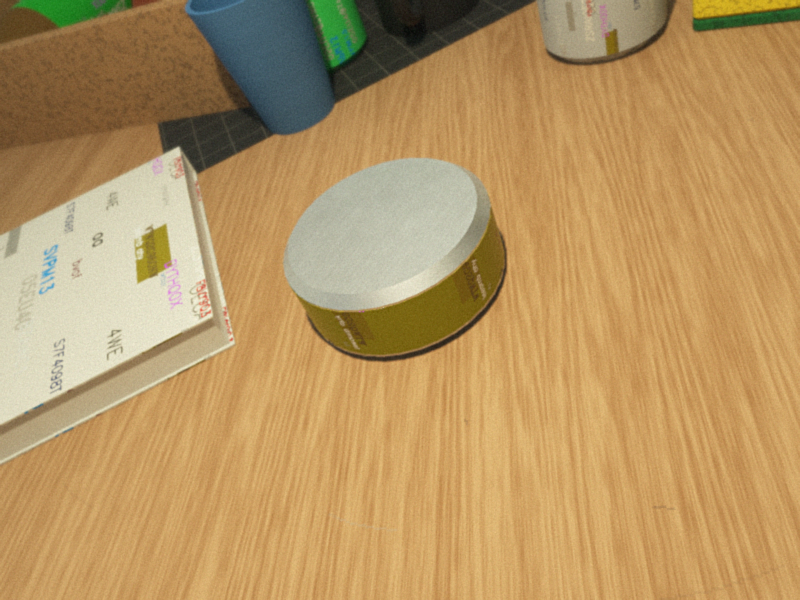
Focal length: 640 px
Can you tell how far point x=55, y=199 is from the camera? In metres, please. 0.441 m.
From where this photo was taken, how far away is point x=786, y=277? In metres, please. 0.213 m.
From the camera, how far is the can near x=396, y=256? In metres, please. 0.229 m.
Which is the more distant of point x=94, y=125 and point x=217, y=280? Point x=94, y=125.
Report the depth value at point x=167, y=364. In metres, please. 0.274 m.
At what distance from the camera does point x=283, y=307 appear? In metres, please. 0.286 m.
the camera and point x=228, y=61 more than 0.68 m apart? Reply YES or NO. NO.
